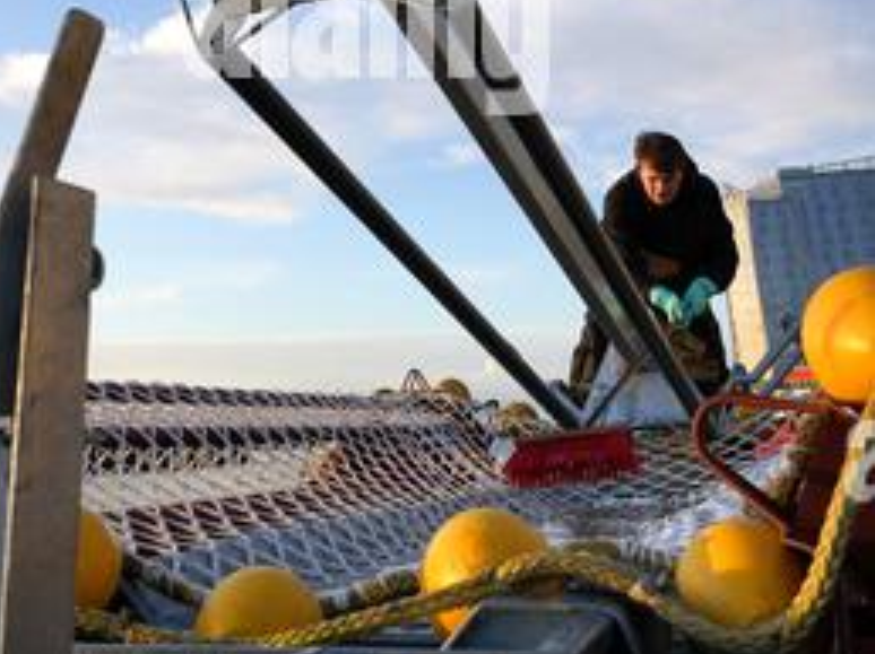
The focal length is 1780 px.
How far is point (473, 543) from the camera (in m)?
2.95
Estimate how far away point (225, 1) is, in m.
3.80
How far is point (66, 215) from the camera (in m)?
2.26
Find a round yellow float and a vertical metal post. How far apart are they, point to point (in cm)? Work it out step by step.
Round yellow float: at (737, 574), depth ≈ 279.7 cm
Vertical metal post: at (45, 499), depth ≈ 221.3 cm
Gap across the image ≈ 101.4 cm
Depth gap = 279.7 − 221.3 = 58.4 cm
Straight-line distance = √(gap across the image² + depth gap²) = √(101.4² + 58.4²) = 117.0 cm
